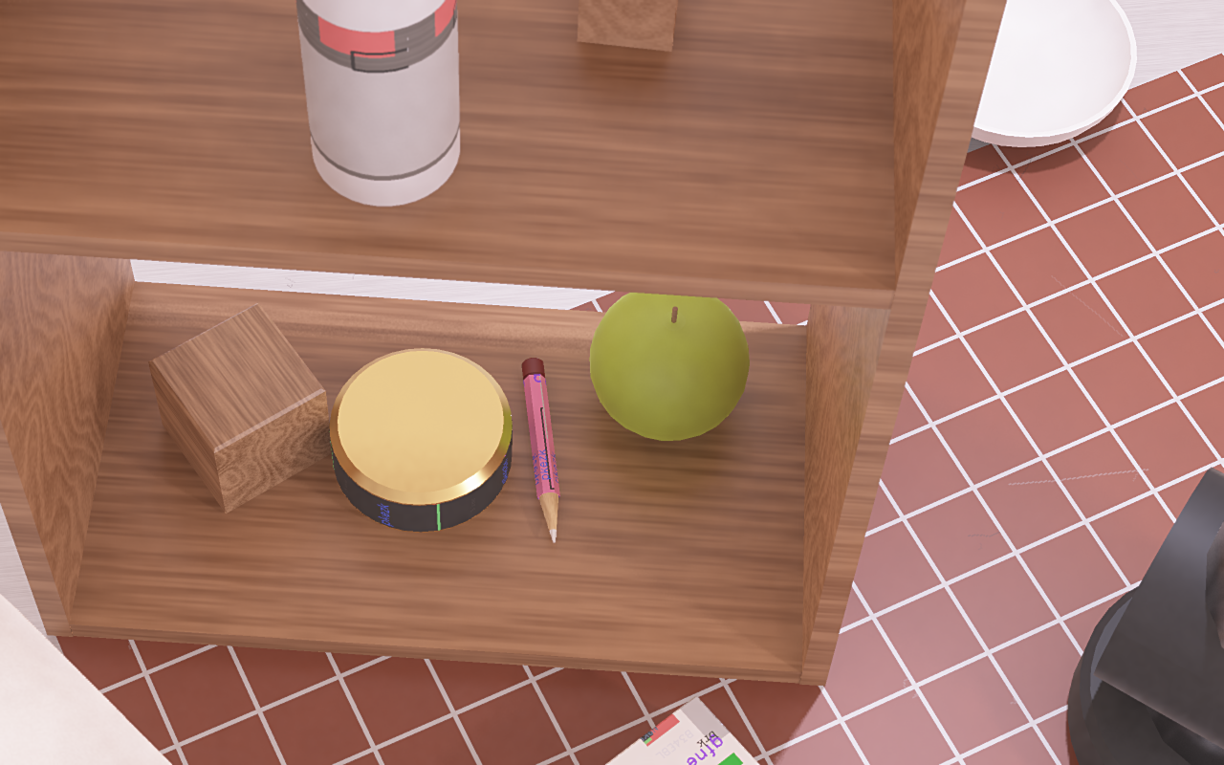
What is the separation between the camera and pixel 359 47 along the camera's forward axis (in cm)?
79.0

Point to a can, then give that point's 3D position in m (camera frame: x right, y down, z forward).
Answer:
(421, 440), at (-0.088, 0.027, 1.131)

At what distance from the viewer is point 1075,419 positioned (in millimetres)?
1206

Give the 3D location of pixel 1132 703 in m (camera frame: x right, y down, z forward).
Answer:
(0.231, 0.143, 1.087)

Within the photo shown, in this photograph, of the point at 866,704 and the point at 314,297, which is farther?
the point at 314,297

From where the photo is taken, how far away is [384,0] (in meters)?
0.771

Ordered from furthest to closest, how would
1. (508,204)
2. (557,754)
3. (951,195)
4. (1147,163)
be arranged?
1. (1147,163)
2. (557,754)
3. (508,204)
4. (951,195)

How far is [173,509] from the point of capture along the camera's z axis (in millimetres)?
1147

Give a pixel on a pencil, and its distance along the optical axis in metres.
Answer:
[541,440], 1.162 metres

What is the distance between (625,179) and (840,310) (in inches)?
7.96

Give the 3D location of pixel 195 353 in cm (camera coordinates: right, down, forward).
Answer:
(-19.1, -1.3, 112.3)

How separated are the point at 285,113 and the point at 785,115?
0.181 metres

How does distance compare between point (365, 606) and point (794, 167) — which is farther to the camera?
point (365, 606)

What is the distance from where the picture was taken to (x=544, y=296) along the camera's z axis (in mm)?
1233

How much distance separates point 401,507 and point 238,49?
289 millimetres

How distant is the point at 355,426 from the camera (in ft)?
3.720

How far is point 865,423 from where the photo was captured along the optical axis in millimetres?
927

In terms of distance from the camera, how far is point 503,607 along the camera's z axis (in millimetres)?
1126

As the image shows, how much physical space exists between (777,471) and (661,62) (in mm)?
318
